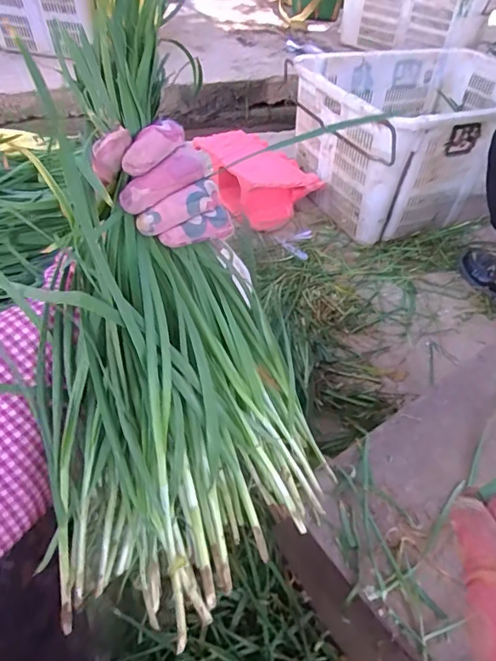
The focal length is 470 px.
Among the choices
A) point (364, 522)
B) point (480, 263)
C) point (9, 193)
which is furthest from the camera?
point (480, 263)

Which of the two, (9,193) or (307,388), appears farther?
(307,388)

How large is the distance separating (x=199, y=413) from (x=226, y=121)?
189.7 centimetres

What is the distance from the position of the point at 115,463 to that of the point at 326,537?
31.1 centimetres

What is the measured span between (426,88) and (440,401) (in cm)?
123.7

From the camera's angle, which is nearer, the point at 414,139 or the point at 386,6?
the point at 414,139

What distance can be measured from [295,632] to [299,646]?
0.014m

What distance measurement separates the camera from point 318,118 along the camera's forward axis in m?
1.197

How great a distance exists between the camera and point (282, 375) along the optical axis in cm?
33.1

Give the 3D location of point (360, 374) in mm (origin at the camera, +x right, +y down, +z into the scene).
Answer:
(223, 85, 939)

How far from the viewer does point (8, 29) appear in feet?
5.763

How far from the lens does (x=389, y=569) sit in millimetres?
497

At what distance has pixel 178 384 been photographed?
0.273m

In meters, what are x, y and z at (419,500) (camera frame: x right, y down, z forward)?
(0.195, 0.191, 0.549)

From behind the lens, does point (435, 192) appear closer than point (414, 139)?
No

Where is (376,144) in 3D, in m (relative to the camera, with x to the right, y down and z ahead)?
(0.295, -0.427, 1.041)

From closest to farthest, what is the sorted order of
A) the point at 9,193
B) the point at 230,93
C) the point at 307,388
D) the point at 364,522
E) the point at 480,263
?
the point at 364,522 < the point at 9,193 < the point at 307,388 < the point at 480,263 < the point at 230,93

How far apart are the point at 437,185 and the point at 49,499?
1.127m

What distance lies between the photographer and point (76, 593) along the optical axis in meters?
0.290

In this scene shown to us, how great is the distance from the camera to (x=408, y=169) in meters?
1.054

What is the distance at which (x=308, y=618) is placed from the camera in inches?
24.49

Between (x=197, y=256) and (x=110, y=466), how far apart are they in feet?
0.453

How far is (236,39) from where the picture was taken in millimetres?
2090
